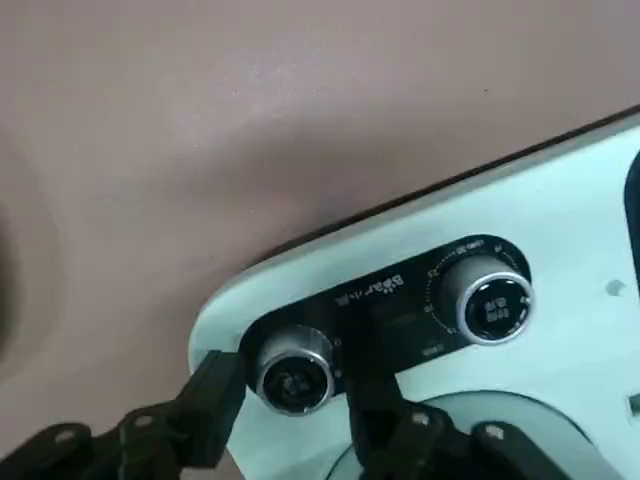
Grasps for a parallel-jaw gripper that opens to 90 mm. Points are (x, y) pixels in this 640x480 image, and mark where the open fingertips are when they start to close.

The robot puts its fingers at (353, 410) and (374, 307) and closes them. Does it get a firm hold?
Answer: No

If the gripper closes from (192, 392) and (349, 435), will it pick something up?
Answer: No

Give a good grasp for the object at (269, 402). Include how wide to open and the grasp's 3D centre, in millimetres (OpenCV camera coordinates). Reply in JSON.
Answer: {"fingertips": [[224, 363], [356, 365]], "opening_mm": 57, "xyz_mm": [-14, 53, 169]}

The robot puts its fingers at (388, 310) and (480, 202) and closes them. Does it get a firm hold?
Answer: No

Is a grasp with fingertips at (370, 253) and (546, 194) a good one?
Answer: No

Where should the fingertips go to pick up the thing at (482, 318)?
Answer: [[427, 342], [524, 245]]

